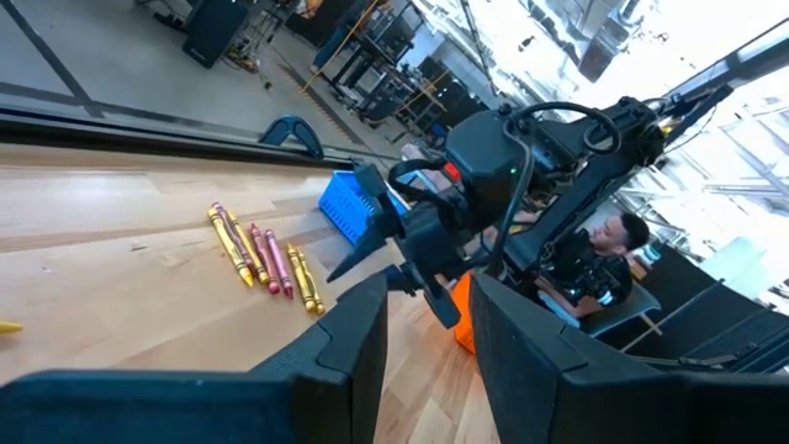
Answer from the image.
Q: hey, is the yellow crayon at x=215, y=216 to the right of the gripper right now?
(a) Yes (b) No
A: b
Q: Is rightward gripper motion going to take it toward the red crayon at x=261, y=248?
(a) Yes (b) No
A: b
